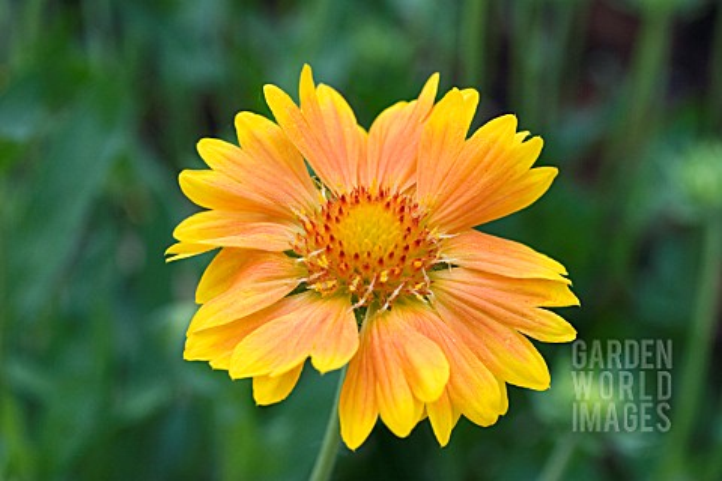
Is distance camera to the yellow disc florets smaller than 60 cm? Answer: yes
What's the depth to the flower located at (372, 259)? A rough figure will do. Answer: 32 cm
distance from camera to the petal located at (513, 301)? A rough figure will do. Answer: 31 cm
